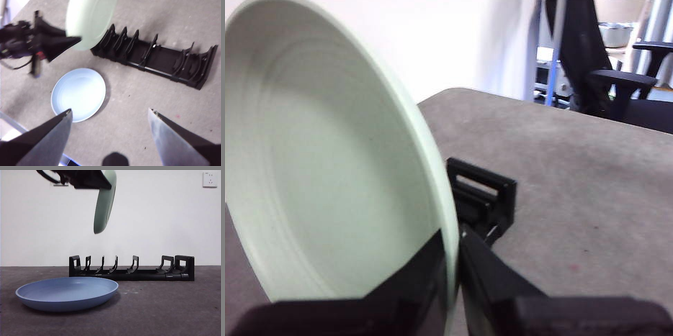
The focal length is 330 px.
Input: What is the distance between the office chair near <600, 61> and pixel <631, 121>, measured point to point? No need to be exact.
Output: Around 0.40 m, point to point.
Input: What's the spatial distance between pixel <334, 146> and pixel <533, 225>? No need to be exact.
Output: Looks like 0.38 m.
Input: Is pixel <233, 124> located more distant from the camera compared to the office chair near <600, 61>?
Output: no
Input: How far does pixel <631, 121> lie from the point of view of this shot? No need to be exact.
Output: Looks like 1.27 m.
